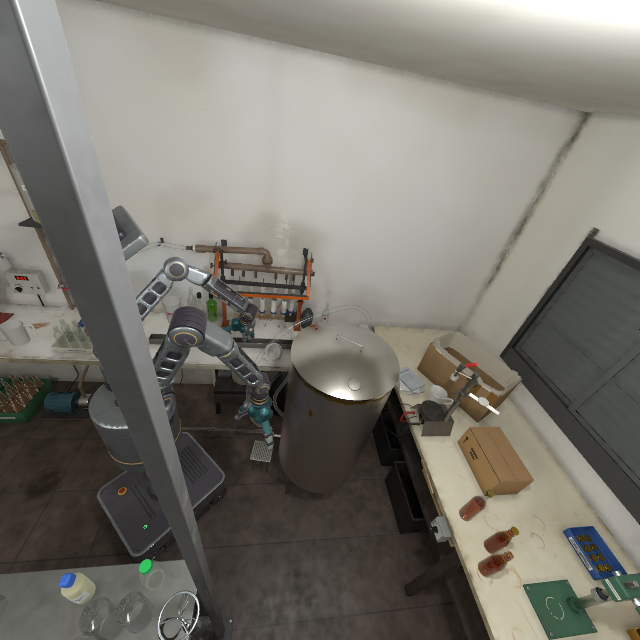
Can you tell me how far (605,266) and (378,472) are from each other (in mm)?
2183

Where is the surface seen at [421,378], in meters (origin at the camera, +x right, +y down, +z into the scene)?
(0.798, 0.460, 2.272)

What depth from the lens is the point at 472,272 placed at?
248.5cm

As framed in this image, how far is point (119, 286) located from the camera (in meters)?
0.270

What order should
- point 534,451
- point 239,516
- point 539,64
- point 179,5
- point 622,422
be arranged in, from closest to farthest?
point 539,64 < point 179,5 < point 622,422 < point 534,451 < point 239,516

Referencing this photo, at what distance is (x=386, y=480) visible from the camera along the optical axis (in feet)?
8.062

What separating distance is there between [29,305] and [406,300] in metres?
3.047

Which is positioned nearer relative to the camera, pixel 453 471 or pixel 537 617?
pixel 537 617

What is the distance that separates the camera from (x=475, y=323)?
2.685 meters

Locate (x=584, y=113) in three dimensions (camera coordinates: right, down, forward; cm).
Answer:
(167.3, -130.6, 182.9)

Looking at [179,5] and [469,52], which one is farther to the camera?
[179,5]

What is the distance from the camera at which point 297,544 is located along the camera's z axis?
2044mm

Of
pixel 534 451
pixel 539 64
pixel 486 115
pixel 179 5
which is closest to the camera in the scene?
pixel 539 64

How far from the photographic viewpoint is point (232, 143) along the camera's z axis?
68.34 inches

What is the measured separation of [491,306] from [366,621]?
95.48 inches

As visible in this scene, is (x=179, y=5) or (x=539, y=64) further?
(x=179, y=5)

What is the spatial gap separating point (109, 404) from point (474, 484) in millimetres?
1970

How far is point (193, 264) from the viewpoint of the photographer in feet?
7.157

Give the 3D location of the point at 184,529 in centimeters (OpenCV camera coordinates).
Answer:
(-28.6, 44.2, 61.0)

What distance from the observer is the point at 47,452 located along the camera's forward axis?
2.260 m

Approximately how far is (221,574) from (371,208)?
2.635m

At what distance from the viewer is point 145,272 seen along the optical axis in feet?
7.157

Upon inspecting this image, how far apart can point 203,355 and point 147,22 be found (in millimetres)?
1841
